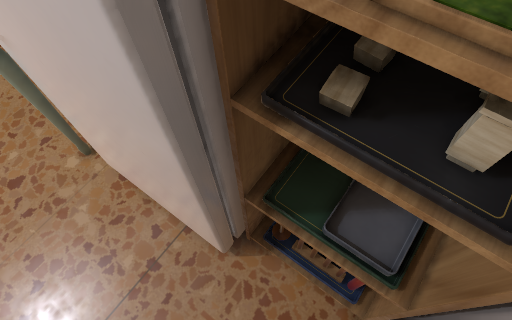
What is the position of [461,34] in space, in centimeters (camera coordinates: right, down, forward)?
(13.2, -8.0, 21.1)

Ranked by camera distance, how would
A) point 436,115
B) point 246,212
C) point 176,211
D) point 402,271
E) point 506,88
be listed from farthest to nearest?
point 176,211, point 246,212, point 402,271, point 436,115, point 506,88

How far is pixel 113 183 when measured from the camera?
118.7 cm

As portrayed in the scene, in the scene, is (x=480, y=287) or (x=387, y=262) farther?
(x=387, y=262)

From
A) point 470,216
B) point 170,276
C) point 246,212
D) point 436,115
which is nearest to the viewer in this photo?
point 470,216

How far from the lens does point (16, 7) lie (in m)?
0.41

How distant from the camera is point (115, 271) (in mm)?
1040

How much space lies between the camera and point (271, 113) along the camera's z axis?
1.383ft

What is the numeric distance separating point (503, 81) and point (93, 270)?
1146 millimetres

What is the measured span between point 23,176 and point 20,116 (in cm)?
29.1

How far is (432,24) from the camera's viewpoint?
0.22 metres

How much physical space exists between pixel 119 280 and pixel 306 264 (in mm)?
582

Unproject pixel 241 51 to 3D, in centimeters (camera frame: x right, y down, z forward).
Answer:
(-1.7, -13.0, 39.5)

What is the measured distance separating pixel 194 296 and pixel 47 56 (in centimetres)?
77.1

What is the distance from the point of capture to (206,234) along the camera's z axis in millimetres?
913

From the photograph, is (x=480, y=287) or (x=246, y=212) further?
(x=246, y=212)

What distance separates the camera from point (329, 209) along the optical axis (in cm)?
71.8

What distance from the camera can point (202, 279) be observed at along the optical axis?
1.02 meters

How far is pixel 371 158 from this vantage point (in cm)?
36.8

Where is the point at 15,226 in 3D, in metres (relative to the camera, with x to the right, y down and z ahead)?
(-0.818, 0.226, 1.118)

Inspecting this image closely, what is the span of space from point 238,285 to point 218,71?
786 millimetres

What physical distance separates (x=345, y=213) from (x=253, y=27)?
1.522 ft

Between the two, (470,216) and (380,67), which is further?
(380,67)
